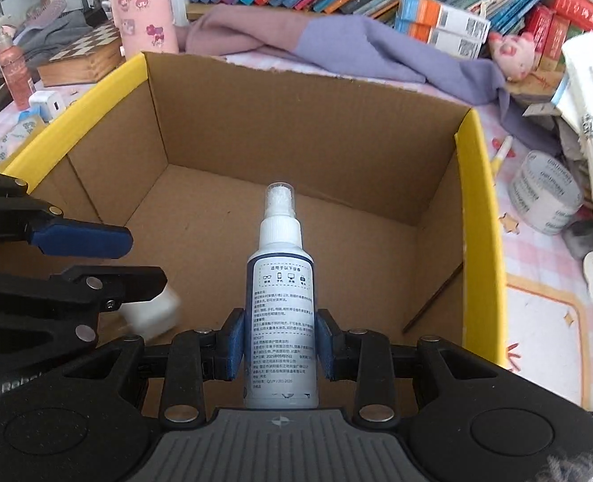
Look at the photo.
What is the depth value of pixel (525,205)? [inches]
about 10.8 inches

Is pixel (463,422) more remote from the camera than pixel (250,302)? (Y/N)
N

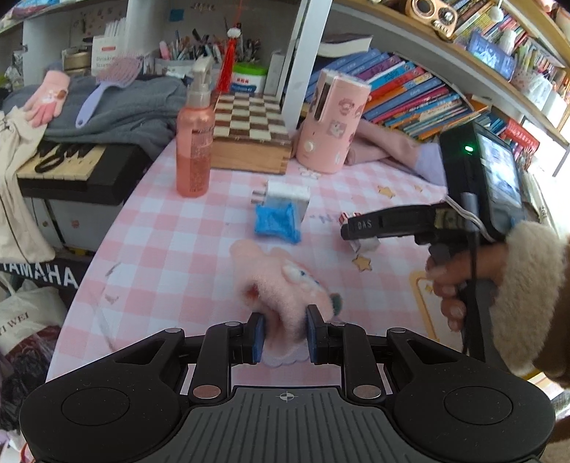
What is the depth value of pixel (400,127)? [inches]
about 25.3 inches

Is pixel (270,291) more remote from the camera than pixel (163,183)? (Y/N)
N

